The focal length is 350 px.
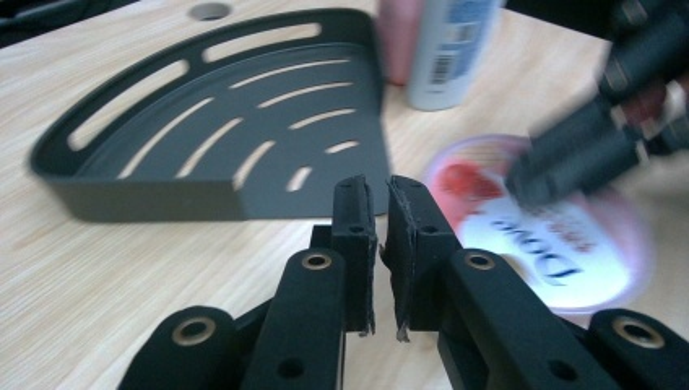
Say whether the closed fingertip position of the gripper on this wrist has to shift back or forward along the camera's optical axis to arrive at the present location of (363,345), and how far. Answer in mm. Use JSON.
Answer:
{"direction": "forward", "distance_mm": 67}

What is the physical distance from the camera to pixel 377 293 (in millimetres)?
199

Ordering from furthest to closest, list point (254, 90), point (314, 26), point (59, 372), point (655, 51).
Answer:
point (314, 26), point (254, 90), point (59, 372), point (655, 51)

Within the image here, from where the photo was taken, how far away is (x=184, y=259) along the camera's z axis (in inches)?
8.22

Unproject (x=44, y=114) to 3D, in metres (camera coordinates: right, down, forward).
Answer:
(-0.247, -0.067, 0.288)

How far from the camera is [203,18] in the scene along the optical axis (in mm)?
406

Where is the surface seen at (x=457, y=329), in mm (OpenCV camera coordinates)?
(23, 27, 72)

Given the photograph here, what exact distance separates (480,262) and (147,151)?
0.261 meters

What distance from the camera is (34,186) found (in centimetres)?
24.0

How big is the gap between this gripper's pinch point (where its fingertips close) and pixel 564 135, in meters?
0.077

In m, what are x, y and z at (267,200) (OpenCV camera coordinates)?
(-0.052, 0.003, 0.236)

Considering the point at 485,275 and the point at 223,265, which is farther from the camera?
the point at 223,265

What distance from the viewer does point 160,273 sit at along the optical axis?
20.2cm

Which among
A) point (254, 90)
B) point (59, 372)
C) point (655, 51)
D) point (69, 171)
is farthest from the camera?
point (254, 90)

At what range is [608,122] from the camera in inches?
4.73

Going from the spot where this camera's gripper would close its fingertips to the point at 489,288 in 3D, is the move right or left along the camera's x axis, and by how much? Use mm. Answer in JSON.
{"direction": "right", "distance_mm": 17}

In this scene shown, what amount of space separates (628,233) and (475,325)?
13.0 centimetres

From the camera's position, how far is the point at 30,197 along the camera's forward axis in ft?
0.767

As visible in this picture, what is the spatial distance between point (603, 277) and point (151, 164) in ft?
0.890

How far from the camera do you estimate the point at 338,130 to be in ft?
0.932

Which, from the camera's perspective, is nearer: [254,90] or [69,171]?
[69,171]

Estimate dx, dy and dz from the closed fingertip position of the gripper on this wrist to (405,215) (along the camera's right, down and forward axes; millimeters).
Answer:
(5, -3, -28)

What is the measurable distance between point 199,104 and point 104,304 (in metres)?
0.176

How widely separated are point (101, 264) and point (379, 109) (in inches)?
8.94

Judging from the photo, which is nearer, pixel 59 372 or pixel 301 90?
pixel 59 372

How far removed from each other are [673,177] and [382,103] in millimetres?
229

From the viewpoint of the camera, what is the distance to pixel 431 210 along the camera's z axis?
0.288 feet
